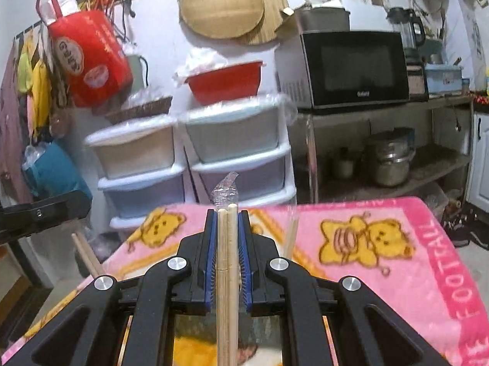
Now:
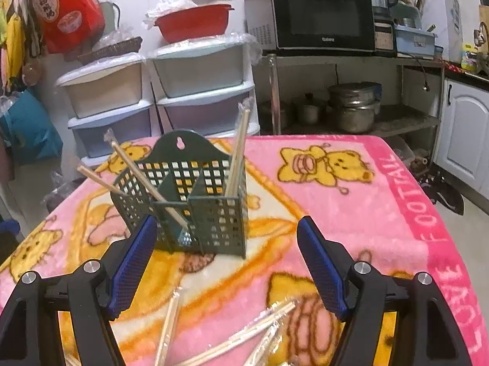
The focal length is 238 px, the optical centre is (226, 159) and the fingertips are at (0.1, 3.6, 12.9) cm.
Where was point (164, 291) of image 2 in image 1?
out of view
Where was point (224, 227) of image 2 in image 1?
[267, 322]
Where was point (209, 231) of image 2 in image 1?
[251, 325]
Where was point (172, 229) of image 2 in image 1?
[210, 321]
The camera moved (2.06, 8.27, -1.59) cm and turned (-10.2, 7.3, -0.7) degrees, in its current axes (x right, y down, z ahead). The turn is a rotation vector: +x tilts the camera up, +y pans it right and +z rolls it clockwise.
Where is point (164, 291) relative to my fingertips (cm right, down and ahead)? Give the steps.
Same point in image 1: out of view, so can't triangulate
Estimated depth ≈ 26.5 cm
Right of the camera ≈ -8.1 cm
Down from the camera ≈ 17.0 cm
From the fingertips = (right, down, depth) - fingertips = (-8.1, 17.0, 26.5) - (0.1, 3.6, 12.9) = (-8.2, 13.4, 13.6) cm
Between the fingers? no
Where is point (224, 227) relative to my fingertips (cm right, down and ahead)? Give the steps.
Same point in image 1: (267, 322)
Lens distortion: too large to triangulate
Estimated depth ≈ 28.8 cm
Right of the camera ≈ -0.3 cm
Down from the camera ≈ 8.5 cm
From the fingertips = (right, down, depth) - fingertips = (-0.3, 8.5, 28.8) - (0.1, 3.6, 12.9) = (-0.4, 4.9, 15.9) cm
Between the fingers? no
